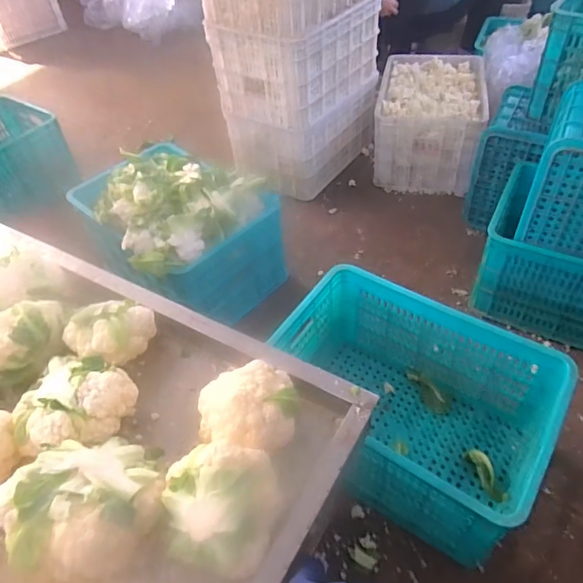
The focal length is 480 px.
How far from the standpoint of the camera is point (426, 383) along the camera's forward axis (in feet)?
3.72

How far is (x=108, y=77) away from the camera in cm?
256.8

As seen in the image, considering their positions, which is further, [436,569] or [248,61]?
[248,61]

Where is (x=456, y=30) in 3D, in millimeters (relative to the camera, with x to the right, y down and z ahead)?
(716, -1131, 2054)

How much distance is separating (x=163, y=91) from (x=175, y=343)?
1836 mm

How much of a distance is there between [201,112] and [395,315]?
1.47 m

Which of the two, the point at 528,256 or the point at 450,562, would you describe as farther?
the point at 528,256

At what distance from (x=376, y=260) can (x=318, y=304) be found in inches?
18.26

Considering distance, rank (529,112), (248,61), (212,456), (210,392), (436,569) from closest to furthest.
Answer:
(212,456) < (210,392) < (436,569) < (529,112) < (248,61)

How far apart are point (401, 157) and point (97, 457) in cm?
130.2

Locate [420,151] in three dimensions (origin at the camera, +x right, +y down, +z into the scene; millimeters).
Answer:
(421, -454, 1542)

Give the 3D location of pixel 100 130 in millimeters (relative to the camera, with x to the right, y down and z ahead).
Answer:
(-822, -699, 2115)

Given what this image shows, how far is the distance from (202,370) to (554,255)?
2.643 feet

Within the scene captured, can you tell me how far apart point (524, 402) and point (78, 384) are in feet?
2.79

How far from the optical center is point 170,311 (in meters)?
0.88

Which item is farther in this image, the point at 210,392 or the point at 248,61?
the point at 248,61

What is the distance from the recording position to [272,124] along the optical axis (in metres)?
1.48

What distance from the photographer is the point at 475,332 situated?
3.207ft

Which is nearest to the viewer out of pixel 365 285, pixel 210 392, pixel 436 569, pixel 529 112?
pixel 210 392

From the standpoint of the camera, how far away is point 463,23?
2.03 meters

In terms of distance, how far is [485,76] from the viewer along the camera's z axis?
1.61 metres

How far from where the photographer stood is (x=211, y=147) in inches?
77.24

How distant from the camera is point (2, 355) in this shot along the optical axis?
79.0 cm
